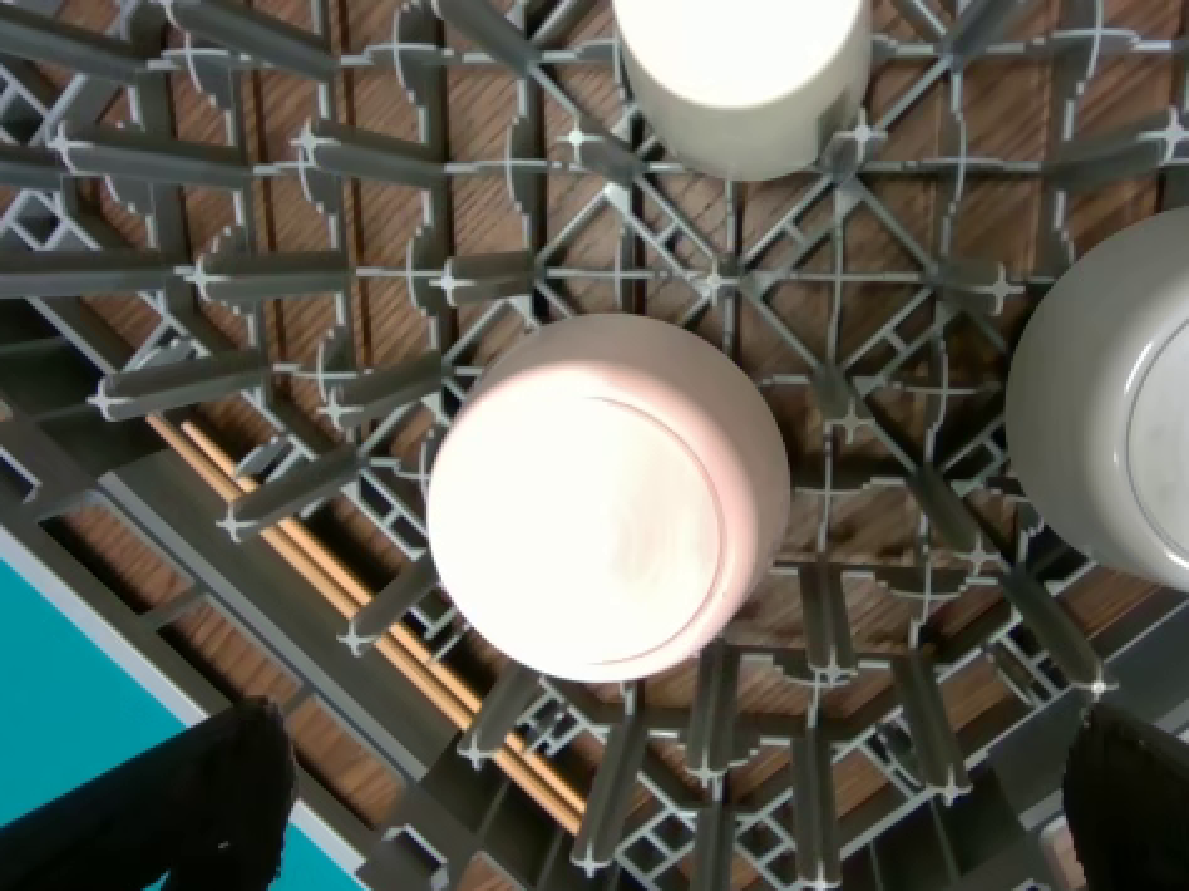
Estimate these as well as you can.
Query: Any idea how wide the white bowl located at (608, 503) is? [inches]
Result: 3.9 in
